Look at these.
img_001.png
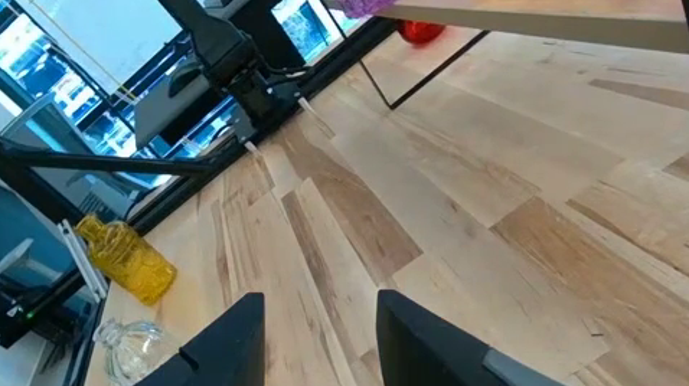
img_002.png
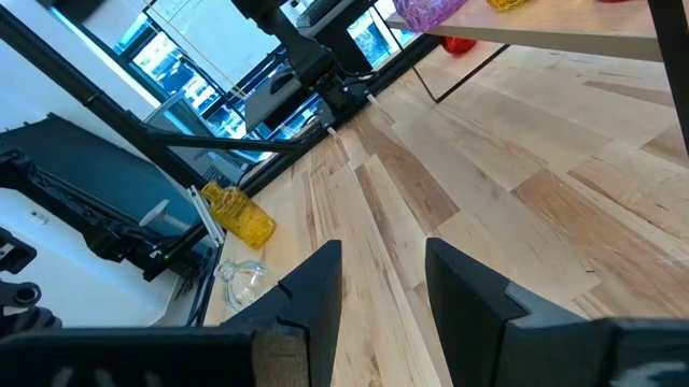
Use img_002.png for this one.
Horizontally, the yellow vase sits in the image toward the left.
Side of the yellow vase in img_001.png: left.
